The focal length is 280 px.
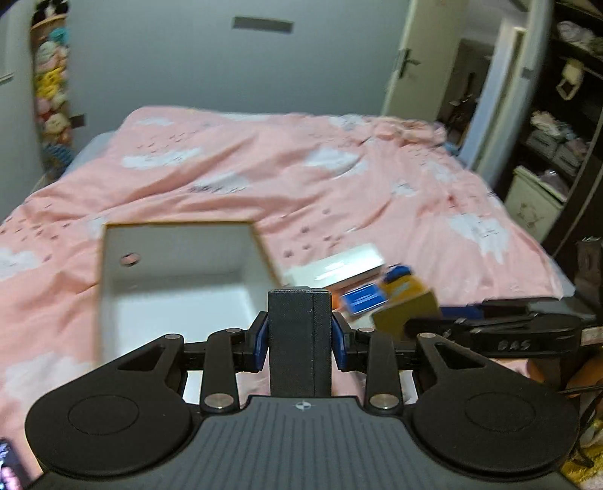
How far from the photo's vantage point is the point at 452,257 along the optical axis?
1.487 feet

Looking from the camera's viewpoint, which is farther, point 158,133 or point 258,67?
point 258,67

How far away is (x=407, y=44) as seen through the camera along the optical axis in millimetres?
1576

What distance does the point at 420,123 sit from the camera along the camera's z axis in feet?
4.31

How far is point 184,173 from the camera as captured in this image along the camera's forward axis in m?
0.60

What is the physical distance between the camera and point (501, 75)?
206.3 centimetres

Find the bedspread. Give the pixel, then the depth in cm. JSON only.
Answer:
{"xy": [301, 181], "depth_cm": 67.7}

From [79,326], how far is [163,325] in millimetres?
126

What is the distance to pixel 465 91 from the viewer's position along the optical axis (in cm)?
358.5

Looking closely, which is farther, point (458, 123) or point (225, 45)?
point (458, 123)

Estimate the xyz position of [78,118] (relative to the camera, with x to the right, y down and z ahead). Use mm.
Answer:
(-1614, -963, 1371)

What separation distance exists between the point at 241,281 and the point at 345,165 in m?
0.53

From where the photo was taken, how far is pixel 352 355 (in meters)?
0.10

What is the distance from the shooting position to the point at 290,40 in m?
1.58

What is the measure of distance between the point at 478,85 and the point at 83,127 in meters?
5.21

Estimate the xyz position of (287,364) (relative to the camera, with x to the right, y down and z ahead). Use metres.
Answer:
(-0.007, 0.054, 0.129)

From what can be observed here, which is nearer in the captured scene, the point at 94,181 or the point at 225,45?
the point at 94,181

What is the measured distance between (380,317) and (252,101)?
6.588ft
